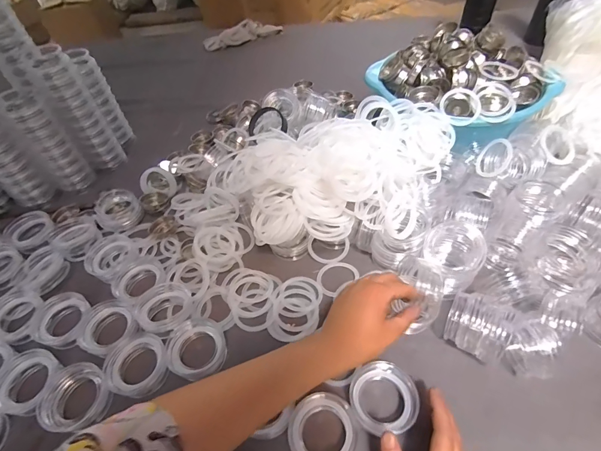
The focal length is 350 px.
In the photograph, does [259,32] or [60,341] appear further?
[259,32]

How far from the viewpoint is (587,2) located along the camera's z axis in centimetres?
70.8

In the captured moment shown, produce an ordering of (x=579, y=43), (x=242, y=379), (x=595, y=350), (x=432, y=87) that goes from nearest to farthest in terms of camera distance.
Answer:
(x=242, y=379) < (x=595, y=350) < (x=432, y=87) < (x=579, y=43)

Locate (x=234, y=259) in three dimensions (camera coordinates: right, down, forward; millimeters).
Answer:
(-97, 50, 515)

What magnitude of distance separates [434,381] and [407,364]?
33 mm

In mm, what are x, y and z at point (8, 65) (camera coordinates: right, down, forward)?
(-482, -264, 578)

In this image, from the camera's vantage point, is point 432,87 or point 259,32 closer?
point 432,87

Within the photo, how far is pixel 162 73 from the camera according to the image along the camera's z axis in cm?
97.4

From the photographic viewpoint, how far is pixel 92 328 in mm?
452

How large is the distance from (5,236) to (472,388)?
71.7cm

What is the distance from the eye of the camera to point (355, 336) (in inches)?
13.15

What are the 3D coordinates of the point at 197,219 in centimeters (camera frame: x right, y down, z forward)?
(-15.2, -0.8, 51.6)

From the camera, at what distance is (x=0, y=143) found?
0.561 m

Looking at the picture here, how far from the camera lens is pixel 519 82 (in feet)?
1.842

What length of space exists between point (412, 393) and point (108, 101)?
729mm

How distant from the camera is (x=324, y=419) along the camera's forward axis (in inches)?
14.92

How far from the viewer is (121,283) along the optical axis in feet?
1.613

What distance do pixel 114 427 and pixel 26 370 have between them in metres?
0.278

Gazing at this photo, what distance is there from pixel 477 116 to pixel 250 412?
1.617ft

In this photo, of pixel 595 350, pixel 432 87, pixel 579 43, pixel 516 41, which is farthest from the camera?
pixel 516 41

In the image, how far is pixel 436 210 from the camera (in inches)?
18.94

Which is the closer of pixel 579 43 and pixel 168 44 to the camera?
pixel 579 43

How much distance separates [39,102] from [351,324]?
0.601 meters
